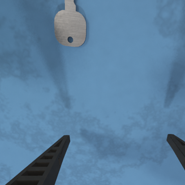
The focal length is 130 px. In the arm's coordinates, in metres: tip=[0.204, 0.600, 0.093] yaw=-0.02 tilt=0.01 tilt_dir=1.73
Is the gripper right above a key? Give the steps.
Key: pixel (70, 23)
Where the gripper would land: (117, 127)
Error right in the picture ≈ -0.034 m
Error up in the picture ≈ 0.083 m
Picture right, in the arm's axes = (cos(yaw), sin(yaw)) = (cos(-0.02), sin(-0.02)) = (1.000, -0.020)
Picture up, in the arm's axes = (-sin(yaw), cos(yaw)) = (0.020, 1.000)
Move = error right · picture right + error up · picture up = -0.034 · (1.000, -0.020) + 0.083 · (0.020, 1.000) = (-0.032, 0.084) m
New position = tip + move = (0.204, 0.600) + (-0.032, 0.084) = (0.172, 0.684) m
Length of the move = √((-0.032)² + 0.084²) = 0.090 m
Lined up (within 0.02 m)? 0.090 ≥ 0.02, so no
